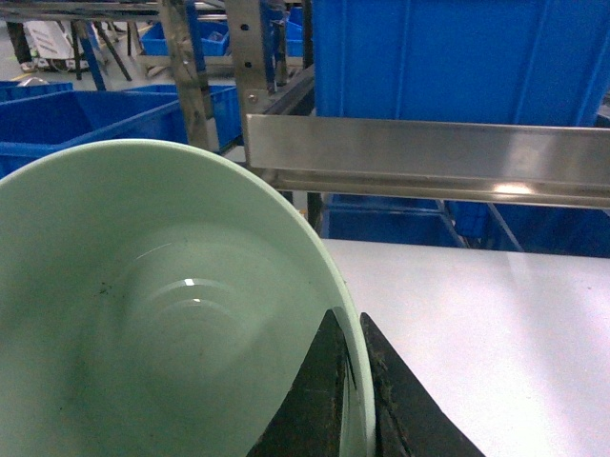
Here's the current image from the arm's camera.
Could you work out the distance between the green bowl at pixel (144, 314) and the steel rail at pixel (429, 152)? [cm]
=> 42cm
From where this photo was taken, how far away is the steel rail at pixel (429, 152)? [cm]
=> 47cm
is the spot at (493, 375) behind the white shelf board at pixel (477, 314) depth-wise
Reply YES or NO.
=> NO
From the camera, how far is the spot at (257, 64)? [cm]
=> 56cm
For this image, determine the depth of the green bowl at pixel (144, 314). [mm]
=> 122mm
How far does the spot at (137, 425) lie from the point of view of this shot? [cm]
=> 12cm
